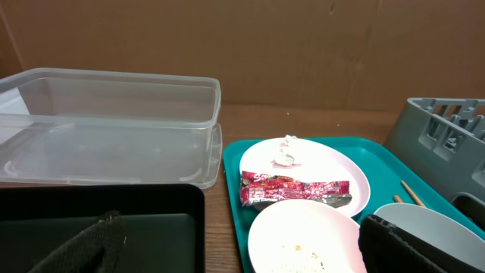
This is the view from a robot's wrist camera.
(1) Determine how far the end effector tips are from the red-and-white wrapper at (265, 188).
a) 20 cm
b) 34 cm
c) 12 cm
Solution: a
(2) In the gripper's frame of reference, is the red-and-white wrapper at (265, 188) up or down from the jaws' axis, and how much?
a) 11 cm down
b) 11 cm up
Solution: a
